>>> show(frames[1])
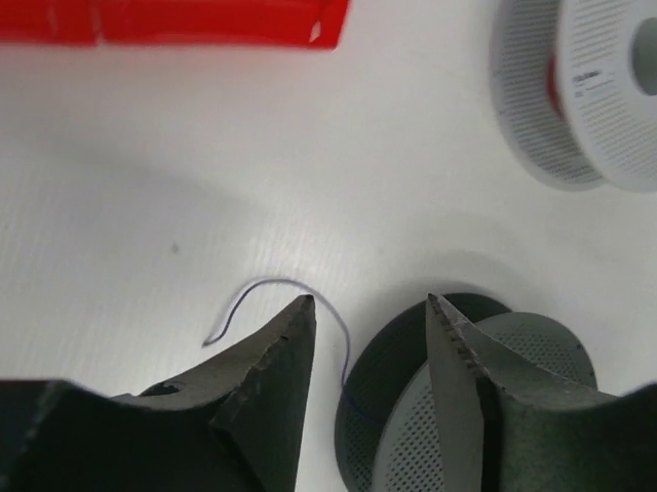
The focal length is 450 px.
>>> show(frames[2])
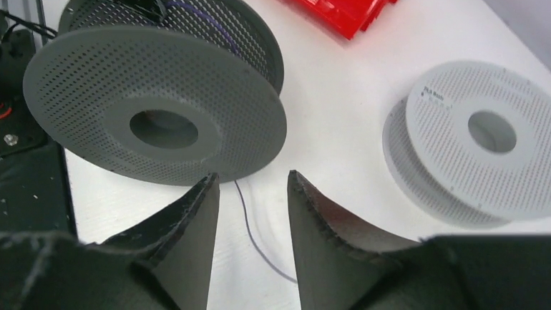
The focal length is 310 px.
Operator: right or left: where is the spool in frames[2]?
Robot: left
